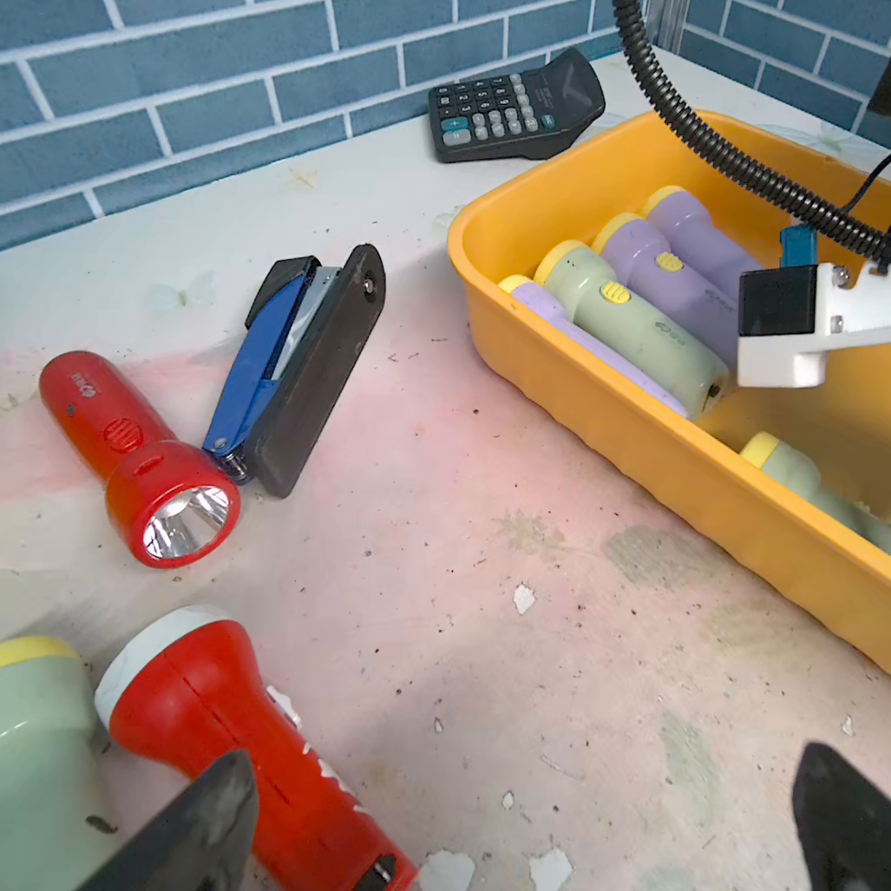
The along-axis distance from the fingertips to the red flashlight at (169, 492) works out to 5.4 inches.
The side of the gripper that the red flashlight at (169, 492) is on is the left.
